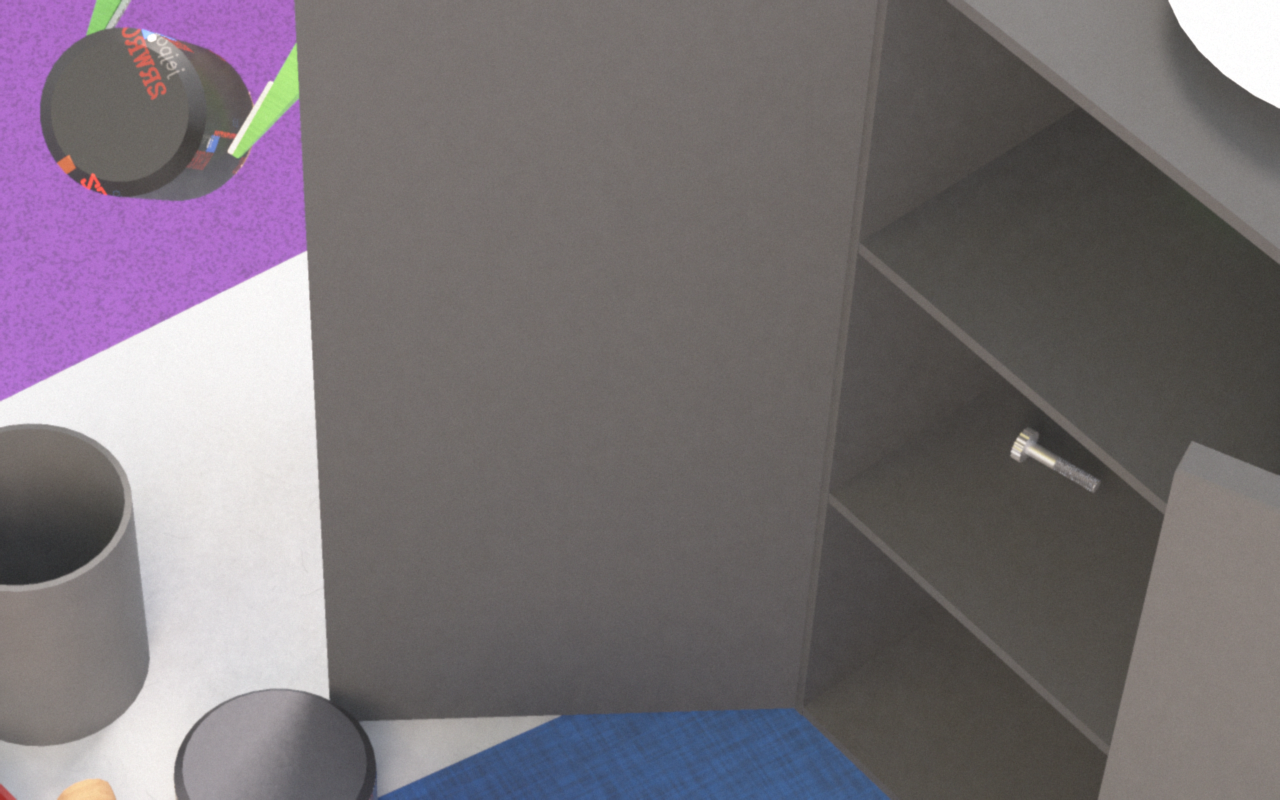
The distance between the lens and the jar at pixel (144,115) is 1.45 meters.
Between the bolt at pixel (1050,459) and the jar at pixel (144,115), the distance is 0.39 meters.
The camera sees the point at (1097,773) at a depth of 1.56 meters.
From the viewpoint of this photo, the bolt at pixel (1050,459) is 1.47 meters away.
